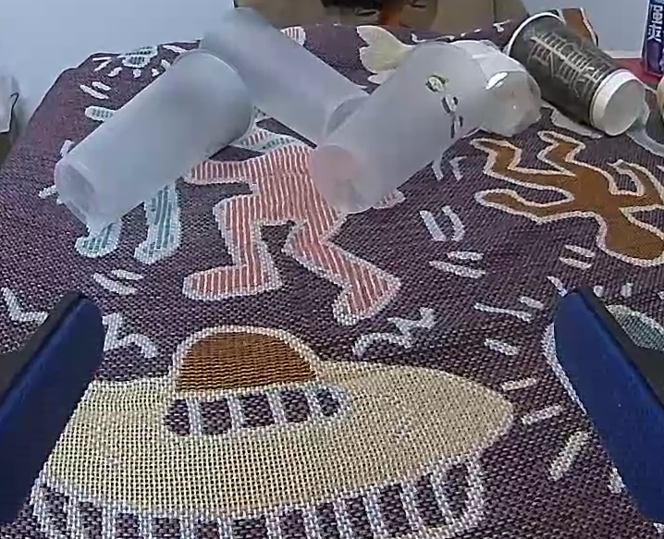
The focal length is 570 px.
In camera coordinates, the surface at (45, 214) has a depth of 36.1 cm.
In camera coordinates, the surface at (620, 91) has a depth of 44.6 cm.
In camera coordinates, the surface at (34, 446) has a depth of 8.6 cm.
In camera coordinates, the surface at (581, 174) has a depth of 43.0 cm.
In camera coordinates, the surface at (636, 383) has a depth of 8.6 cm.
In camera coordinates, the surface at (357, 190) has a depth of 37.0 cm.
